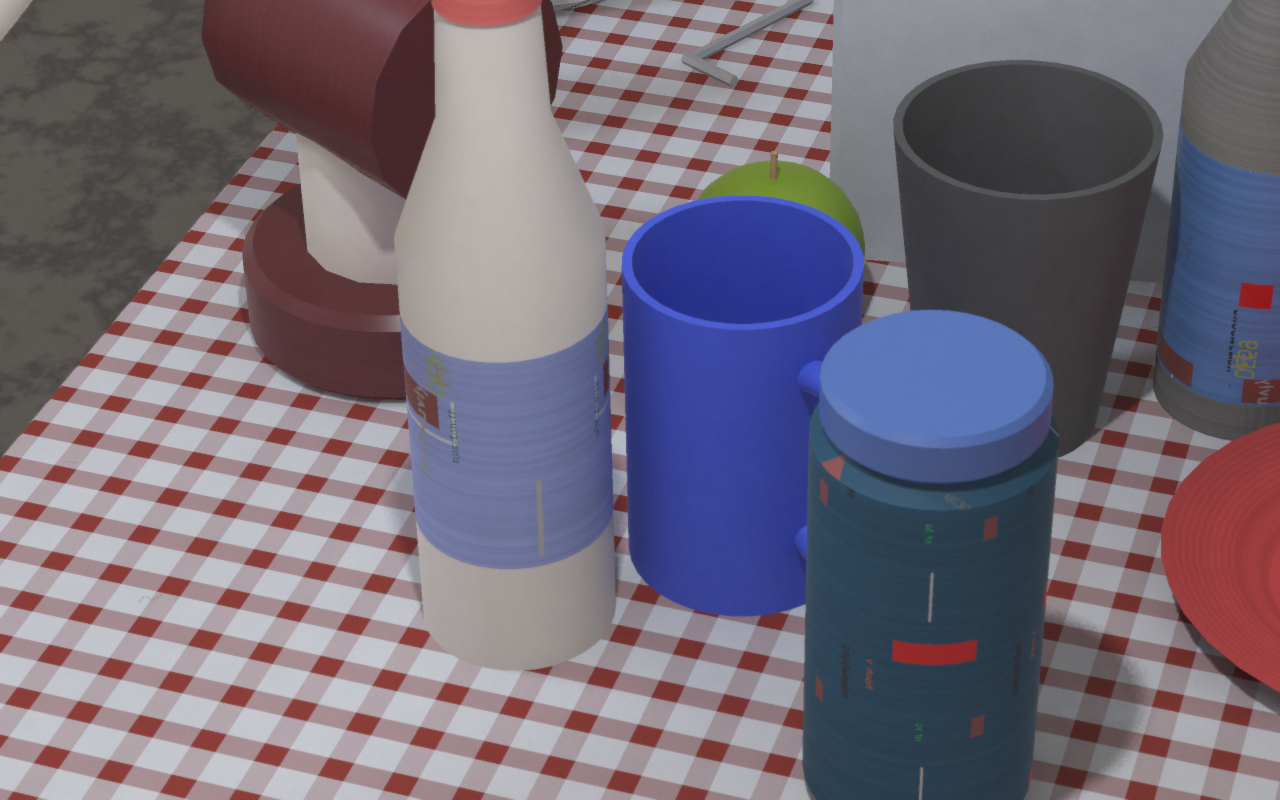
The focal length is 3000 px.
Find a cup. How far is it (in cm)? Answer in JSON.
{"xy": [1029, 240], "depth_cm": 92.3}
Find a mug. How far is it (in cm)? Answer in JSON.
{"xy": [729, 393], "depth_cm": 87.8}
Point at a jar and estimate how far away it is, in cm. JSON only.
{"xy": [927, 560], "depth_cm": 77.9}
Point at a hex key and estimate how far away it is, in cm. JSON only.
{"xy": [735, 37], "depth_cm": 121.2}
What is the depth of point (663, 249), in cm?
91.9
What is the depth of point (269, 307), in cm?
101.9
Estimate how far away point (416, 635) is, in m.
0.924
